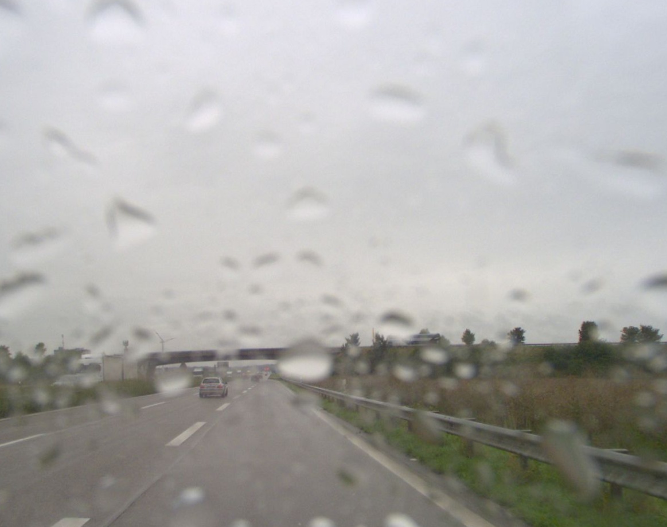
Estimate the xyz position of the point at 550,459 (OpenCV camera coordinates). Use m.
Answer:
(2.38, 2.18, 6.38)

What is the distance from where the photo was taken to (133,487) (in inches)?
270

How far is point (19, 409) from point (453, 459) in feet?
61.3

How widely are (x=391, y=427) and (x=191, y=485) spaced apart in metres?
8.45

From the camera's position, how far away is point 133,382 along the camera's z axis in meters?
43.7

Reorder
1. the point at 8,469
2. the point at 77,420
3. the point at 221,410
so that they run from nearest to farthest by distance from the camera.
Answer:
the point at 8,469 → the point at 77,420 → the point at 221,410

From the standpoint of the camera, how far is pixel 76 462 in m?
8.88

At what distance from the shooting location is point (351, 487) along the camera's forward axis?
23.3 feet

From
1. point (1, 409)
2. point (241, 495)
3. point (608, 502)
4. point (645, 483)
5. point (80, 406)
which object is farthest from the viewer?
point (80, 406)

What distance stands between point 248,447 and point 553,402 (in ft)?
24.5

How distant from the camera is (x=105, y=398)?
106ft

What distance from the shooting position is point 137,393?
40236 mm

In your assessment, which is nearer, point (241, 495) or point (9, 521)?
point (9, 521)

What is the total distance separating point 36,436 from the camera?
12.8 metres

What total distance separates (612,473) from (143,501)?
493 cm

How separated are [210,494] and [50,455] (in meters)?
5.18

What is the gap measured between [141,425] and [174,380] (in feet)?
164

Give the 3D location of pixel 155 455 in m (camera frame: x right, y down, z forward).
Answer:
(-3.41, 3.54, 9.74)

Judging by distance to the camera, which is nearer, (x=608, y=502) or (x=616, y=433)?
(x=608, y=502)

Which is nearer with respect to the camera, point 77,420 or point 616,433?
point 616,433

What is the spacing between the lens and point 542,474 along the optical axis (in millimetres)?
7747

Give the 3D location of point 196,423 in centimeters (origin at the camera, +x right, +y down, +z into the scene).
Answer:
(-438, 491, 1653)

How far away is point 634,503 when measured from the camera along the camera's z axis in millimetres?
5799
